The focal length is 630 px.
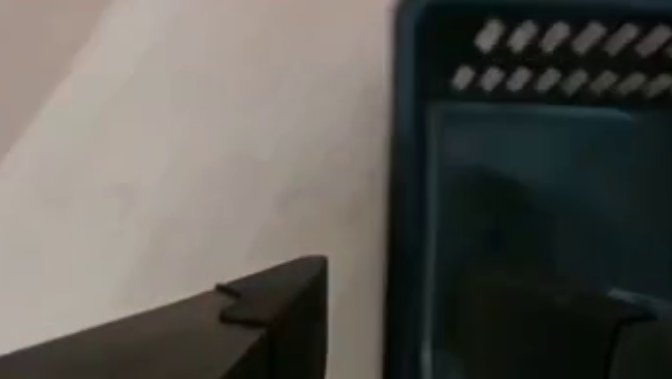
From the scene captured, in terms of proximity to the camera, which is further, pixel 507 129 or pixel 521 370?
pixel 507 129

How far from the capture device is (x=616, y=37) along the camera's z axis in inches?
5.27

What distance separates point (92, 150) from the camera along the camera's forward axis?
16.3cm

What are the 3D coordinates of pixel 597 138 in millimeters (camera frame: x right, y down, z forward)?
(72, -14, 174)

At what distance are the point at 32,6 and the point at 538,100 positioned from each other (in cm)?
13.7

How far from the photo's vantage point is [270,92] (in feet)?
0.541

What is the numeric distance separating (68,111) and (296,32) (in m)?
0.063

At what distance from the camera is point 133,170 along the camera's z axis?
16.3cm

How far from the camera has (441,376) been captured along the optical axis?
17.1 cm

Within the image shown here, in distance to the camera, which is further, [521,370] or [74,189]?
[74,189]

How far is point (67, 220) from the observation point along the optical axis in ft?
0.531

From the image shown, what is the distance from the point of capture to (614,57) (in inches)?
5.68

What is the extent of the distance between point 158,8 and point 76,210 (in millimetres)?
57

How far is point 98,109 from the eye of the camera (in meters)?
0.163

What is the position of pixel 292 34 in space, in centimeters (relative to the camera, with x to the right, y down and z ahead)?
(-1.2, -4.1, 16.5)

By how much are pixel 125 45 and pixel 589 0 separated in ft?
0.369

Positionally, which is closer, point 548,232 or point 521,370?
point 521,370

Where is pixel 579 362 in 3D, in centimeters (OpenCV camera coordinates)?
(2.6, 1.8, 6.8)

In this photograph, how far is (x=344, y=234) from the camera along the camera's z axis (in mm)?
164

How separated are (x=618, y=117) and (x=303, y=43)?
89mm
